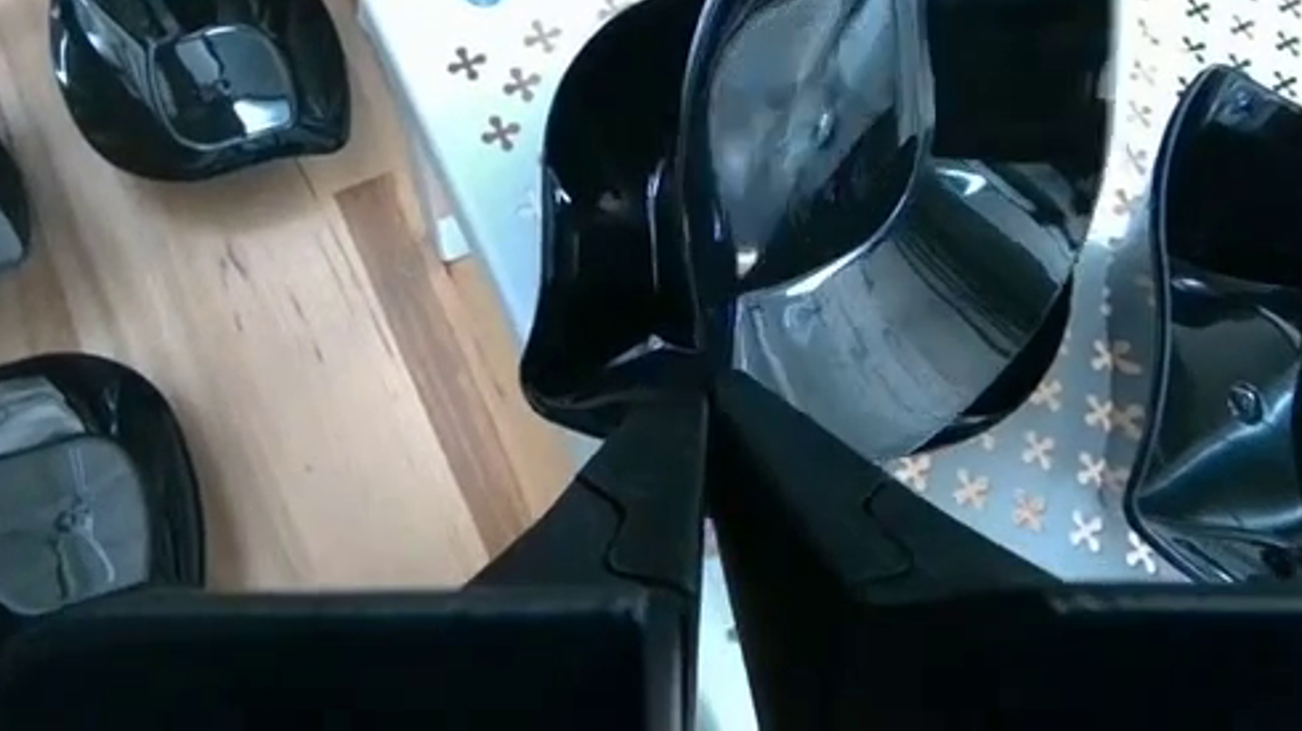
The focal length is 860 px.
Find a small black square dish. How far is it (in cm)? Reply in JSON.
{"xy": [195, 38], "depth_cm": 27.3}
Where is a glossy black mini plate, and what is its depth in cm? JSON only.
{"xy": [1292, 251], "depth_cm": 15.3}
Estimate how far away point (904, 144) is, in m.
0.128
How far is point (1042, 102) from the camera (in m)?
0.128
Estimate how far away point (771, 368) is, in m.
0.122
